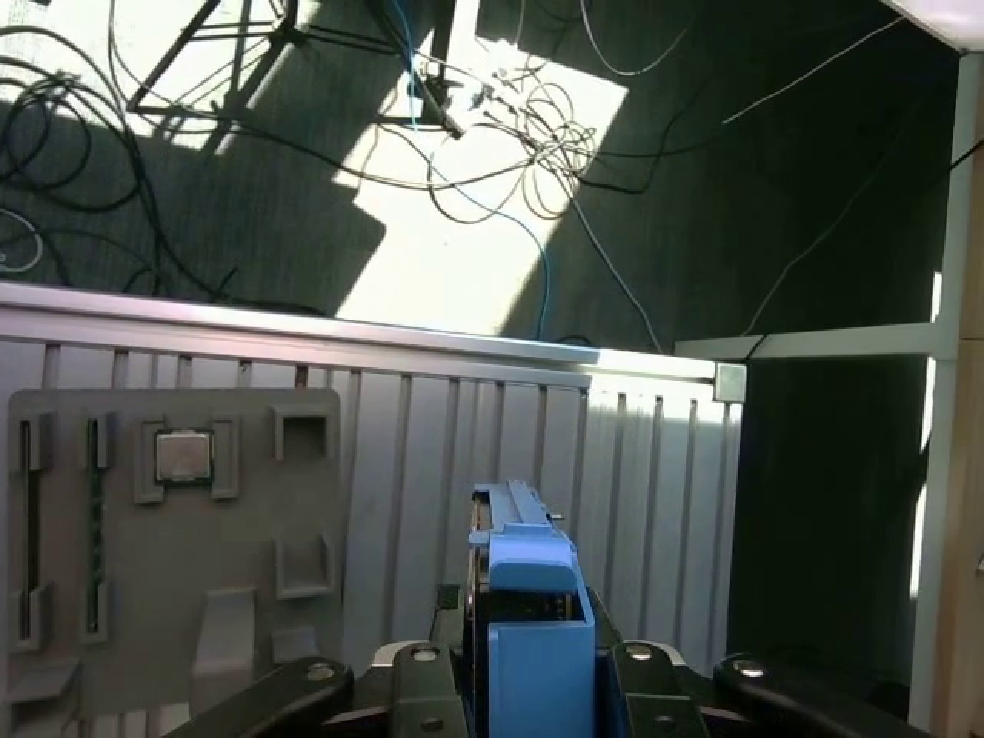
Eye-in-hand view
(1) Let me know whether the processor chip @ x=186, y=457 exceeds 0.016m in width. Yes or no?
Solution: Yes.
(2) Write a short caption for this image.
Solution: Gripper holding a blue part above a workbench
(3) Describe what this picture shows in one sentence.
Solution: A black gripper holds a blue part over a ribbed metal surface beside a grey holder containing a processor chip and thin boards, with tangled cables on the sunlit floor beyond.
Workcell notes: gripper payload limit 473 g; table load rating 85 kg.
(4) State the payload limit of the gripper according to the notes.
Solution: The gripper's payload limit is 473 g.
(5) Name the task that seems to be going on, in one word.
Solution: Assembly
